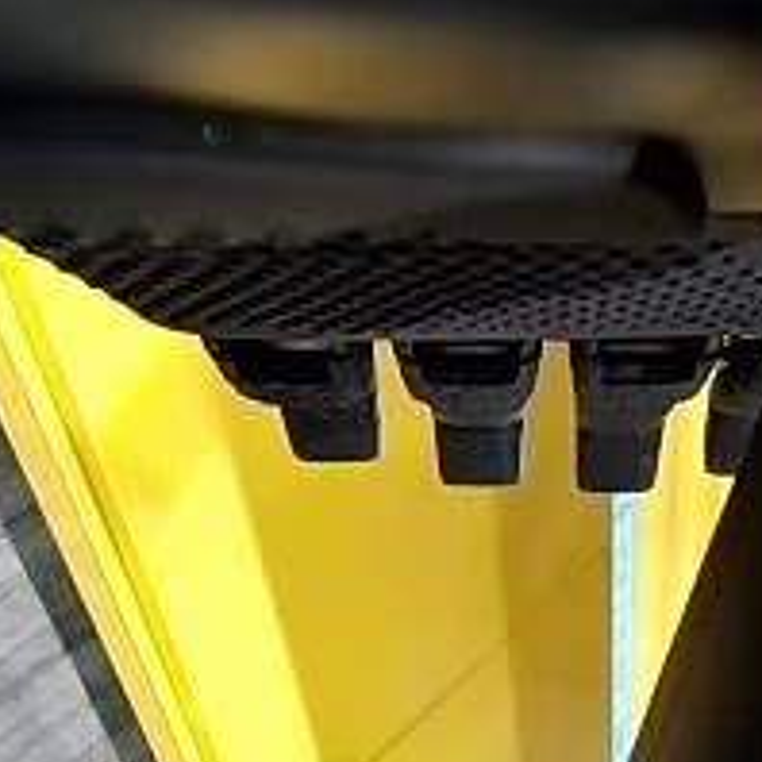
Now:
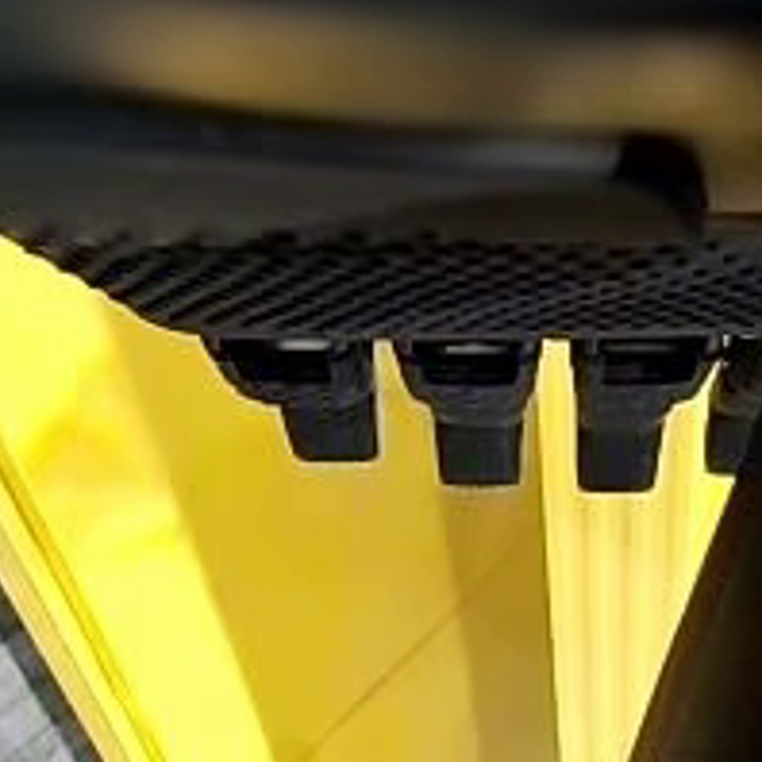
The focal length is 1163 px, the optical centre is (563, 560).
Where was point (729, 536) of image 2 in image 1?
on the gripper
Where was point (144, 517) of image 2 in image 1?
[214, 524]
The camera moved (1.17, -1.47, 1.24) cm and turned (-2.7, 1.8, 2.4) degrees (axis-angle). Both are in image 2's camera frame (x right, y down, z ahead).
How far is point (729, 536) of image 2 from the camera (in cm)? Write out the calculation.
Match in image 1: it moves with the camera, so can't triangulate
Depth ≈ 6.6 cm
